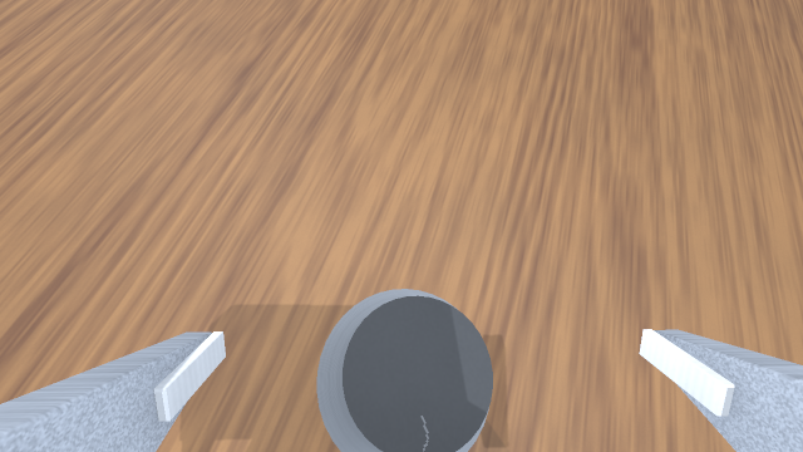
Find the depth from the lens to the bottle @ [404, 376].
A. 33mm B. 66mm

B

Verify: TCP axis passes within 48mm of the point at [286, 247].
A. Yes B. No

B

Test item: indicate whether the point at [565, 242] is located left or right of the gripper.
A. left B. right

B

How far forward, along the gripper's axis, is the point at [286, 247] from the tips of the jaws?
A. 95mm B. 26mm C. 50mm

A

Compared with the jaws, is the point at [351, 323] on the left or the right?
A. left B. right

A

